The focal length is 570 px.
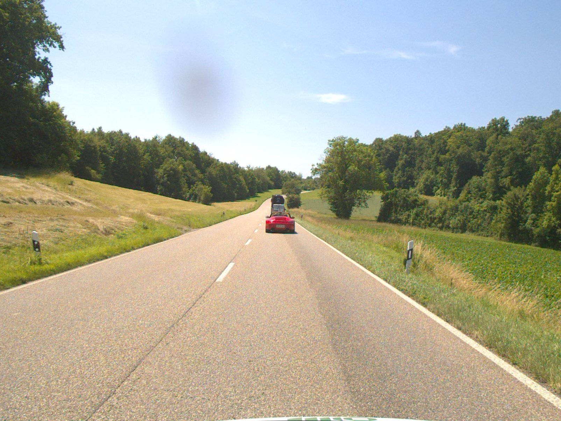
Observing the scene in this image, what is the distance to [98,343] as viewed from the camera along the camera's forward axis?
21.3 feet

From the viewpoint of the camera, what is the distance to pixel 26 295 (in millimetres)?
10196

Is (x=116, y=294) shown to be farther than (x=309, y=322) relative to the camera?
Yes

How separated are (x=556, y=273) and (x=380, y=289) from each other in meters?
32.9

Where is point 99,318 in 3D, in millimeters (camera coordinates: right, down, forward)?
(-2503, 1428, 7959)

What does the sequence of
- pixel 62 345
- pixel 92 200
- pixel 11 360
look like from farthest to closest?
1. pixel 92 200
2. pixel 62 345
3. pixel 11 360

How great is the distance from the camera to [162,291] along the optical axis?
10620 millimetres

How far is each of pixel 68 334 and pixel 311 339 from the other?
117 inches

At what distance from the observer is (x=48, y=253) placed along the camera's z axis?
15633 millimetres

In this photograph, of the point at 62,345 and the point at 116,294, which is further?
the point at 116,294

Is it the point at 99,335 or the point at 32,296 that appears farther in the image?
the point at 32,296

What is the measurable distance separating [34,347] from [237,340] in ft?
7.26

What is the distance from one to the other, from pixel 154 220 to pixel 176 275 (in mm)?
26108

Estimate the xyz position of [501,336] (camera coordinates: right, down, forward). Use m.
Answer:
(2.60, 1.41, 6.55)

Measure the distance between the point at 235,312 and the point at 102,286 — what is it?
3.90 m

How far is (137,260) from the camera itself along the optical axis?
1645 cm

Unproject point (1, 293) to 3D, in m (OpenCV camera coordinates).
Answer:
(-4.97, 1.41, 10.33)

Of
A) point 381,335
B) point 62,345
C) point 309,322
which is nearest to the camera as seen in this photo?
point 62,345

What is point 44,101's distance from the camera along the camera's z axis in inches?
3078

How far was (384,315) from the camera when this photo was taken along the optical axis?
27.2 ft

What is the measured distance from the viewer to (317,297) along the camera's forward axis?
32.5 ft

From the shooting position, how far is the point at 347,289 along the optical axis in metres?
11.0

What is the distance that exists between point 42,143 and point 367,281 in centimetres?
6787
